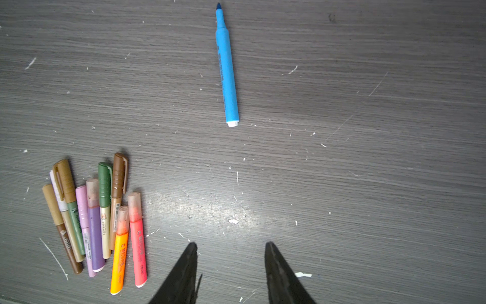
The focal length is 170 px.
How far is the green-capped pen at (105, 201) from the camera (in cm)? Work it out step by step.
Actual span ~ 13.9 cm
Opposite edges: (105, 162), (105, 259)
Span in pixels = 259 - 162 = 97 px
Depth = focal length * actual span / span in pixels = 170 * 13.9 / 97 = 24.4 cm
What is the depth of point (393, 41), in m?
0.179
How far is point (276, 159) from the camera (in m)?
0.212
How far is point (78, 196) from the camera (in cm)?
24.4
